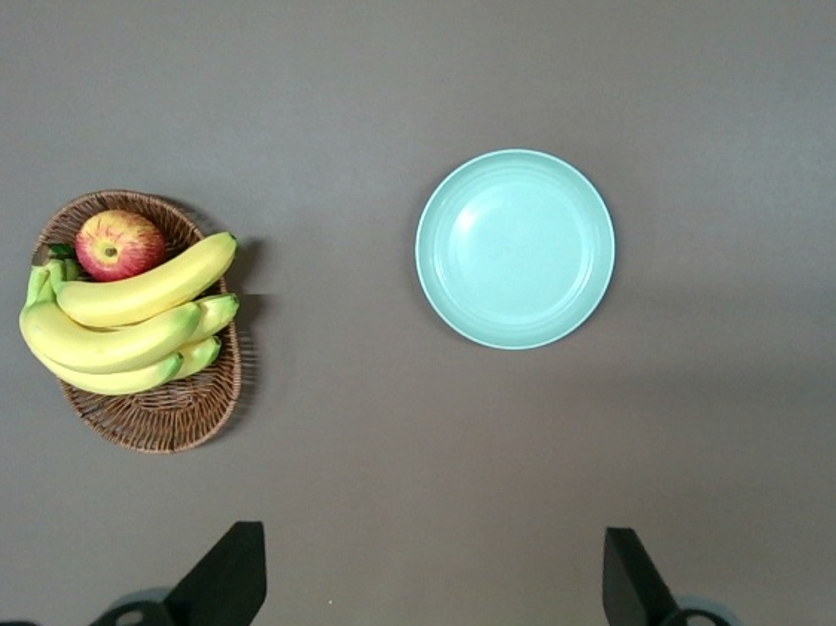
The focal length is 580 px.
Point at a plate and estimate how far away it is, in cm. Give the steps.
Position in the image: (439, 277)
Edge pixels: (415, 249), (615, 249)
Span in the image = 615 - 415 = 200 px
Physical span ~ 20.0 cm
Depth = focal length * physical span / span in the image = 580 * 20.0 / 200 = 58.0 cm
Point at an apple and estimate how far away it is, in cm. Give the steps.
Position in the image: (119, 243)
Edge pixels: (111, 209), (128, 277)
Span in the image = sqrt((128 - 111)**2 + (277 - 209)**2) = 70 px
Physical span ~ 6.5 cm
Depth = focal length * physical span / span in the image = 580 * 6.5 / 70 = 53.9 cm
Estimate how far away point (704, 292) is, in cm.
60.3
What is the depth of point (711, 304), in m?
0.60
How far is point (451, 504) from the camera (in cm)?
66.2
